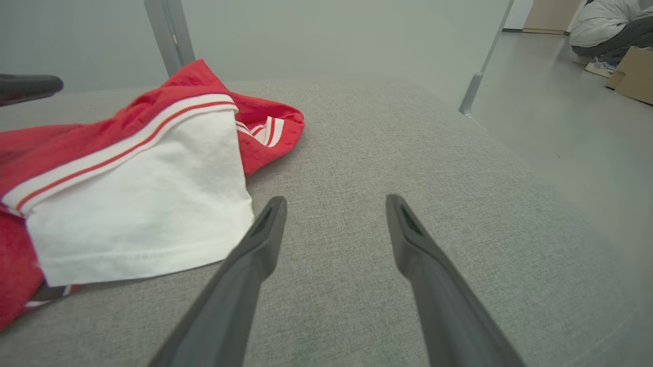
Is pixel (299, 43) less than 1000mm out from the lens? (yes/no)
Yes.
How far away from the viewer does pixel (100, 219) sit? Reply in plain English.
The camera sees pixel (100, 219) at a depth of 149mm.
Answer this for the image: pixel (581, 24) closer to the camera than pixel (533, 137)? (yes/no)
No.
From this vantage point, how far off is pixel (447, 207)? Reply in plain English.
Pixel (447, 207) is at a depth of 223mm.
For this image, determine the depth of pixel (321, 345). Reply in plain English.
Looking through the camera, pixel (321, 345) is about 144mm away.
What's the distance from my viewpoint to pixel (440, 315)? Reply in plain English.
Measured from the camera, pixel (440, 315) is 61mm away.
